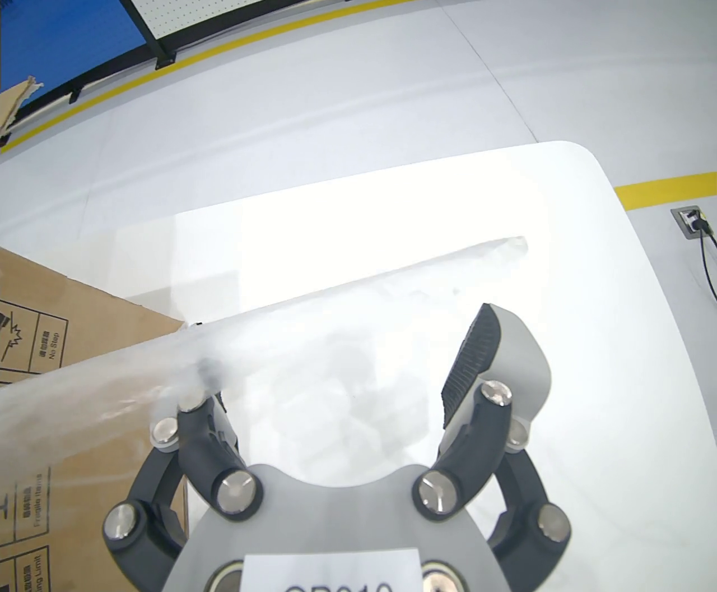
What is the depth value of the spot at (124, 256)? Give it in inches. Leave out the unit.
11.3
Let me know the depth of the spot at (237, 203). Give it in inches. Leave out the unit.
11.4
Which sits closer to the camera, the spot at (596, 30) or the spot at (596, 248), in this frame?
spot at (596, 248)
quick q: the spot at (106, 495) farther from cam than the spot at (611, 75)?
no
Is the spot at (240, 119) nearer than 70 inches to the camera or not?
yes
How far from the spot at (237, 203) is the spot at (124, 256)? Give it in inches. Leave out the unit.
5.3
